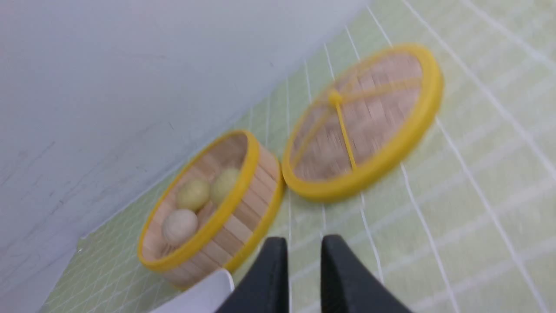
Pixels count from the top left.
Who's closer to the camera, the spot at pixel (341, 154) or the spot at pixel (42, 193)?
The nearer one is the spot at pixel (341, 154).

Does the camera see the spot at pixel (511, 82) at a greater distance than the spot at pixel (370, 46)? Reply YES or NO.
NO

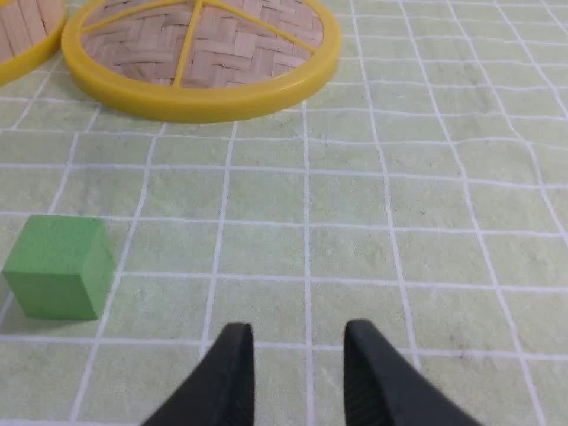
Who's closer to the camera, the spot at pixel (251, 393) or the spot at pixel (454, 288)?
The nearer one is the spot at pixel (251, 393).

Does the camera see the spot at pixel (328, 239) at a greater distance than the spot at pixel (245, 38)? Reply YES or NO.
NO

